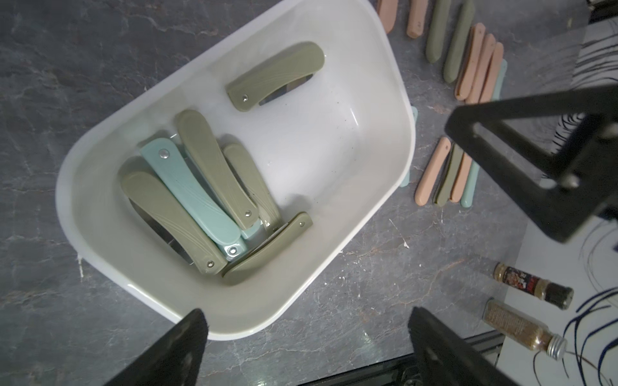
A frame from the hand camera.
I can touch the lone green knife near (274, 76) with my fingertips by moving one inch to the left, four inches up and six inches forward.
